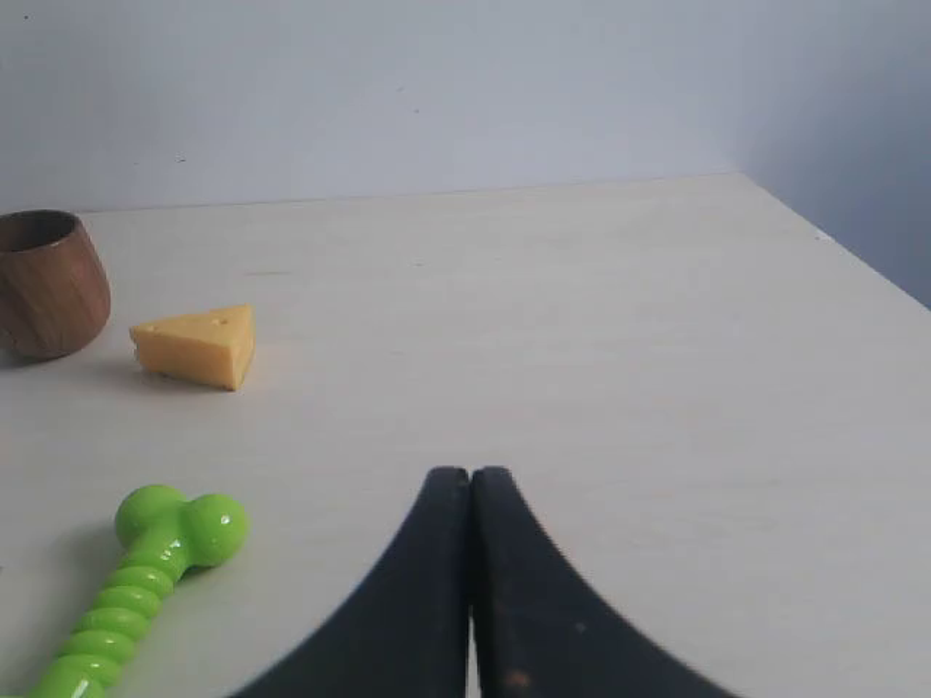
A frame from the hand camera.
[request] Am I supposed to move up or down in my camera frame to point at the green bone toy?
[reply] down
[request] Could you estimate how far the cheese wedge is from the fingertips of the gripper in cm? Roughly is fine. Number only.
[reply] 34
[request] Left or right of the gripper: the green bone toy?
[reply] left
